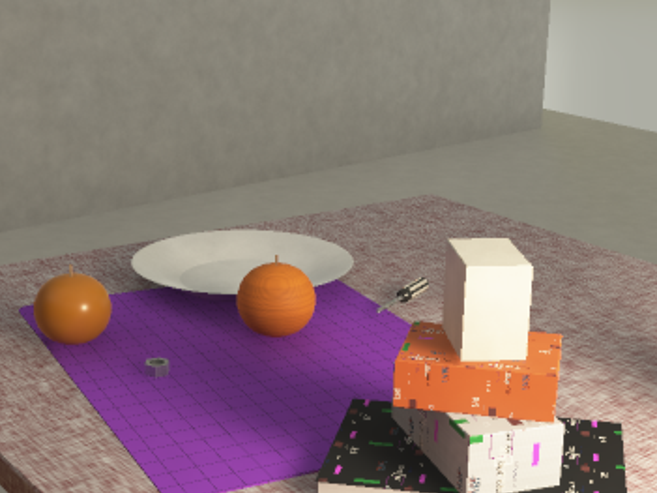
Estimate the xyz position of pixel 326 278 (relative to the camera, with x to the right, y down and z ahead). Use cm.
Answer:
(-0.2, 3.4, 125.2)

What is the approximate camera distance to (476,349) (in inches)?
31.58

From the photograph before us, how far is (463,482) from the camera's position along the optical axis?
0.787m

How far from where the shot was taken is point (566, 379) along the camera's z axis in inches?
40.79

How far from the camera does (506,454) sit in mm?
785

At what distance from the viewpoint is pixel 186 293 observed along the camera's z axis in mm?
1243

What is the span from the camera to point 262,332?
1.105 metres

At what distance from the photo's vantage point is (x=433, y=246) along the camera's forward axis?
1433 millimetres

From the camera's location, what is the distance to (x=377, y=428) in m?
0.893

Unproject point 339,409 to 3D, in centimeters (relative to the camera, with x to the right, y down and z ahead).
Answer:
(0.9, 13.3, 96.4)

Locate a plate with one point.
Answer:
(234,259)

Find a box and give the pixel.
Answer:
(487, 298)
